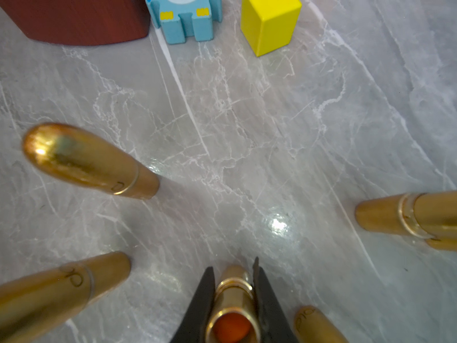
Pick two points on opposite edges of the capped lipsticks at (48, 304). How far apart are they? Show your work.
True span ~ 1.8 cm
Opposite edges: (38, 272), (56, 326)
Apparent span = sqrt((56 - 38)**2 + (326 - 272)**2) = 57 px
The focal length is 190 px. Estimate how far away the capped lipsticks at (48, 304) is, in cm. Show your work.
Depth = focal length * true span / apparent span = 190 * 1.8 / 57 = 6.0 cm
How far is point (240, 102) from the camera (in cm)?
13.9
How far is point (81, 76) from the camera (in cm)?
14.2
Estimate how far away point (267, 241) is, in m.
0.12
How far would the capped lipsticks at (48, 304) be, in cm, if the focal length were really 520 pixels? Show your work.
Depth = focal length * true span / apparent span = 520 * 1.8 / 57 = 16.4 cm
